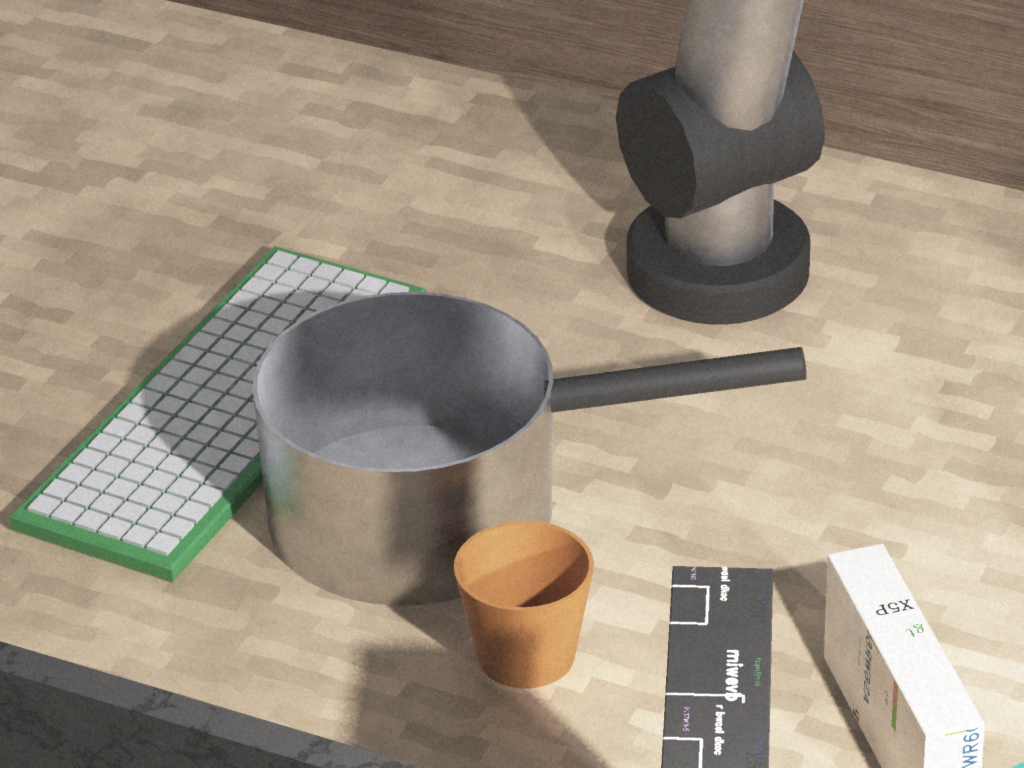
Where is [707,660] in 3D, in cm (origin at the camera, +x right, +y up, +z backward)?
(10.4, -14.7, -191.9)

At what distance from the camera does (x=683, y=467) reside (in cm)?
249.2

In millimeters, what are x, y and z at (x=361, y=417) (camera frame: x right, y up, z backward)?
(-105, -23, -2519)

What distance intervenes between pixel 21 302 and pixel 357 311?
0.328 m

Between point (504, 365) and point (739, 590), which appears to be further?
point (504, 365)

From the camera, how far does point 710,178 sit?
8.350 ft

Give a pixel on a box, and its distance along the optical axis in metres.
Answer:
[895,668], 2.188 metres

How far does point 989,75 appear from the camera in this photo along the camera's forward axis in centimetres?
428.1

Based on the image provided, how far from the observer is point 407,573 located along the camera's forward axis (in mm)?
2364

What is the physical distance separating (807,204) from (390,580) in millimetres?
556

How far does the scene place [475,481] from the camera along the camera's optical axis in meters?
2.331

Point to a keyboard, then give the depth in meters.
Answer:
(187,428), 2.513 meters

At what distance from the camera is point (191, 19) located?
9.805 feet

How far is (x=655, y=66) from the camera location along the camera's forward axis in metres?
4.314

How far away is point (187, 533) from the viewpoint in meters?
2.425

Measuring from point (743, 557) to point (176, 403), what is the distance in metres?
0.424

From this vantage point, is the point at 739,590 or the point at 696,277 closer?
the point at 739,590

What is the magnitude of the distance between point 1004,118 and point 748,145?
1.707 meters

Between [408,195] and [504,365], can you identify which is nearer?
[504,365]
